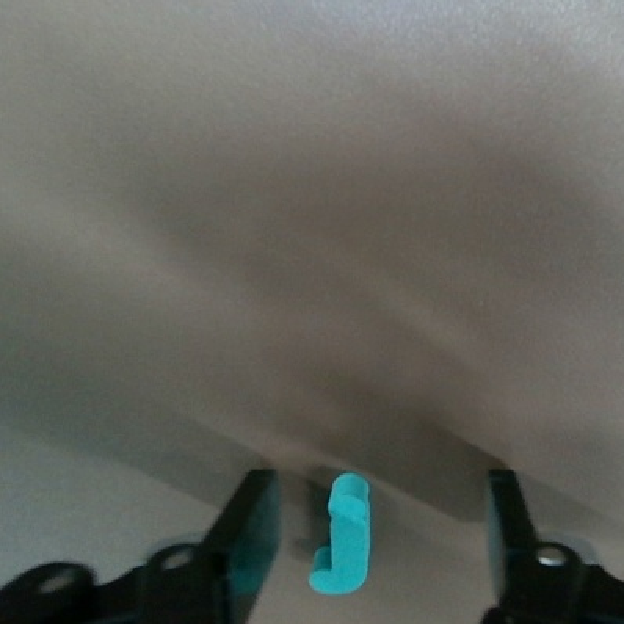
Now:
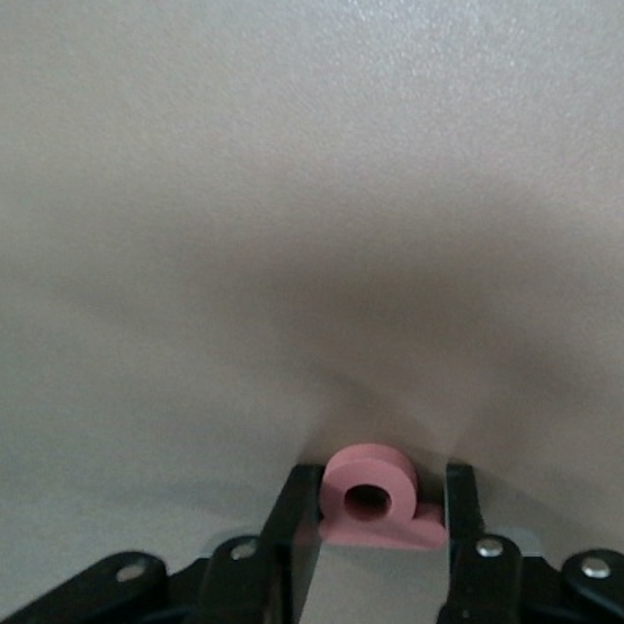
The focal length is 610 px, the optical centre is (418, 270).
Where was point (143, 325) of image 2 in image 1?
[87, 549]
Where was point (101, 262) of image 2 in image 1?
[51, 501]
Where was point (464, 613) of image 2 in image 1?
on the gripper
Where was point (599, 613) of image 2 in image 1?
on the gripper
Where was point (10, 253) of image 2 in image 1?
out of view
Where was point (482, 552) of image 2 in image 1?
on the gripper
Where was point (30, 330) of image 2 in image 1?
out of view
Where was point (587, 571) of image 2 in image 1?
on the gripper
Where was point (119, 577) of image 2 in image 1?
on the gripper
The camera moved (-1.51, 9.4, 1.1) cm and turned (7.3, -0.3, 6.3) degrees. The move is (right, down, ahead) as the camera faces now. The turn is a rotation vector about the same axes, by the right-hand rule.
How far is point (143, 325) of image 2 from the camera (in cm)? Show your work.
Same point in image 1: (87, 549)
Lens distortion: small
Corrected for the turn = (87, 549) rotated by (-7.3, 0.3, -6.3) degrees = (106, 687)
Disparity in y = 687 - 325 = 362 px
Pixels from centre = 687 - 270 = 417 px
Depth = (focal length × move down - pixels from centre × move ahead) / disparity = (610 × 9.4 - 417 × 1.1) / 362 = (5734 - 458.7) / 362 = 5275.3 / 362 = 14.6 cm
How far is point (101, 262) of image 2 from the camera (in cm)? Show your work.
Same point in image 1: (51, 501)
Lens distortion: small
Corrected for the turn = (51, 501) rotated by (-7.3, 0.3, -6.3) degrees = (66, 636)
Disparity in y = 636 - 262 = 374 px
Pixels from centre = 636 - 270 = 366 px
Depth = (focal length × move down - pixels from centre × move ahead) / disparity = (610 × 9.4 - 366 × 1.1) / 374 = (5734 - 402.6) / 374 = 5331.4 / 374 = 14.3 cm
